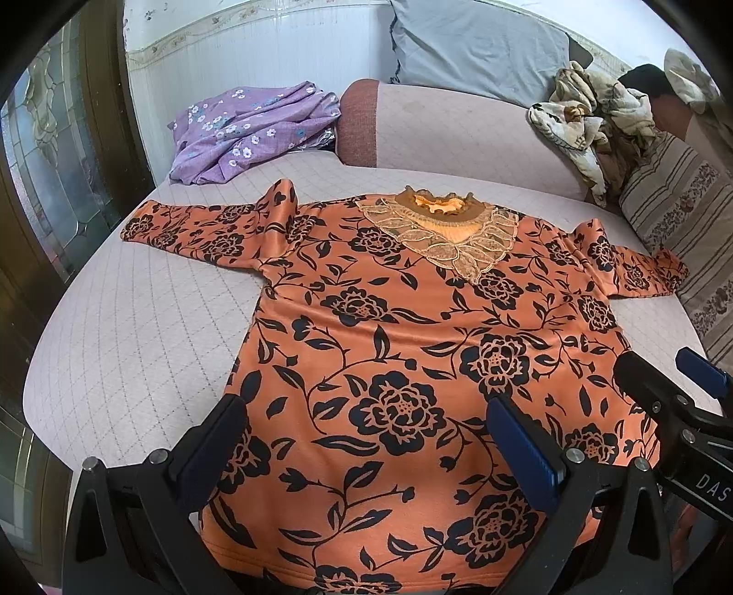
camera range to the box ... No box visible
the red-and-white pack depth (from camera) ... No red-and-white pack in view
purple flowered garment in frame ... Yes
